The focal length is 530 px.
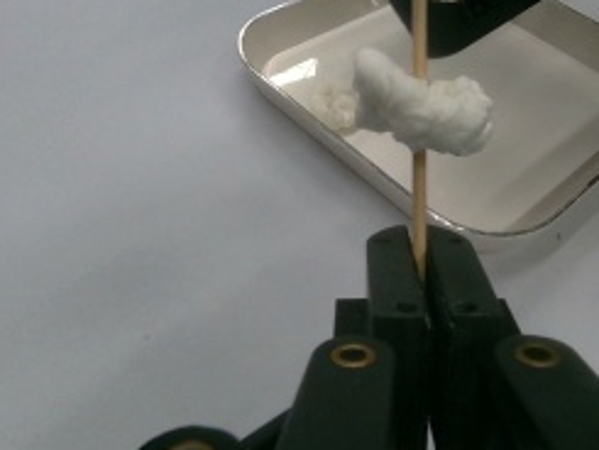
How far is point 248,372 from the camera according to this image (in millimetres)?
154

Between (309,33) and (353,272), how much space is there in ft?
0.43

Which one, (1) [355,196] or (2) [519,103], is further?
(2) [519,103]

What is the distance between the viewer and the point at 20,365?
0.513 feet

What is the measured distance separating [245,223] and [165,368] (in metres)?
0.06

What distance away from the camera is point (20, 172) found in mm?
202

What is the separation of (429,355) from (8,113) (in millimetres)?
205

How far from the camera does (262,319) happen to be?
164mm

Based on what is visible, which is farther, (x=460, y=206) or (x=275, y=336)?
(x=460, y=206)

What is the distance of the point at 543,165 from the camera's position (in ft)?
0.67

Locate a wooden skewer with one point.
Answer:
[419,187]

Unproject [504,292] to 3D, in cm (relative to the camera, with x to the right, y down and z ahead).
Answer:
(6.8, 2.2, 16.9)

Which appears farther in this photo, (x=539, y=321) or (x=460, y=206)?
(x=460, y=206)

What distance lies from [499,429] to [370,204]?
0.428 ft

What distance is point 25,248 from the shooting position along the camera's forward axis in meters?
0.18

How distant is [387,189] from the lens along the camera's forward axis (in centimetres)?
18.2

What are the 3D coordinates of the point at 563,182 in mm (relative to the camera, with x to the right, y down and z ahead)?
(103, -17, 197)

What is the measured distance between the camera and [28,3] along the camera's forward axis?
27.0 centimetres
